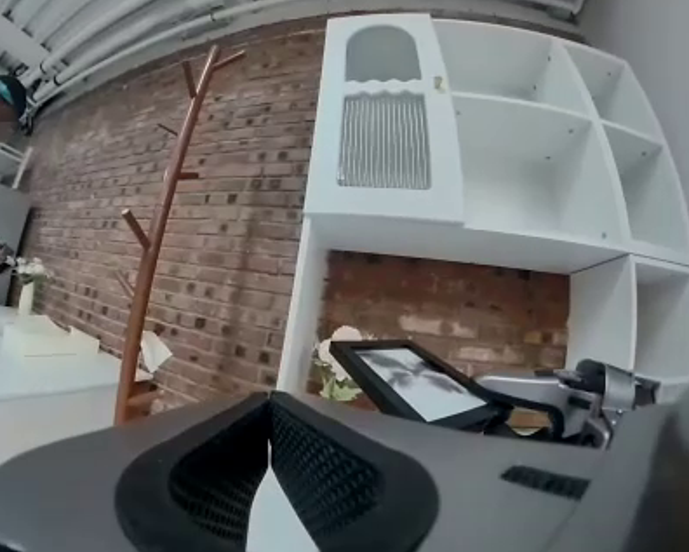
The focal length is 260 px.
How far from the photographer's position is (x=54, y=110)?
1.234m

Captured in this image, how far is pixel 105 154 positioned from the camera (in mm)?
1011

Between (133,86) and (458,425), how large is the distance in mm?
2174

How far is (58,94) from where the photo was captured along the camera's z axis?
4.064 ft

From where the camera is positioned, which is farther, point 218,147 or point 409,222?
point 218,147

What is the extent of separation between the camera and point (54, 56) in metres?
0.753

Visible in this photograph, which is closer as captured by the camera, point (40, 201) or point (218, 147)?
point (218, 147)

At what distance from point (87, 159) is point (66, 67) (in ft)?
3.580

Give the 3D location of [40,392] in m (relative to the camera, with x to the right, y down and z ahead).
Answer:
(-0.723, 0.325, 0.348)

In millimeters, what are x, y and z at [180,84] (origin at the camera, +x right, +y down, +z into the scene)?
(-840, -1077, 1040)

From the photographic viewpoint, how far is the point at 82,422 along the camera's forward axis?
46.5 centimetres

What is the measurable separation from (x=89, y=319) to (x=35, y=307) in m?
0.652

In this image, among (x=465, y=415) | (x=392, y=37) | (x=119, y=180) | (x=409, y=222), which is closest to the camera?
(x=465, y=415)

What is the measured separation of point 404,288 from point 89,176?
1.753 metres

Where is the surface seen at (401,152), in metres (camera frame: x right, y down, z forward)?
(0.124, -0.248, 0.521)

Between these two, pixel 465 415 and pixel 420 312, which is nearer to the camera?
pixel 465 415

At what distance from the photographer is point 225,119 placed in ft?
3.138

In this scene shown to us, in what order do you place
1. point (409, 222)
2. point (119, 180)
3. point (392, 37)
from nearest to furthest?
point (409, 222)
point (392, 37)
point (119, 180)

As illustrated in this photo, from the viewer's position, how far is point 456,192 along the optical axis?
489 mm

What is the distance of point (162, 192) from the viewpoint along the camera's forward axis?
1.457 ft

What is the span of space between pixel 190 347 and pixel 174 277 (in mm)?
276

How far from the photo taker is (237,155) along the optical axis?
3.005ft

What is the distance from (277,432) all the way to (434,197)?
486 mm
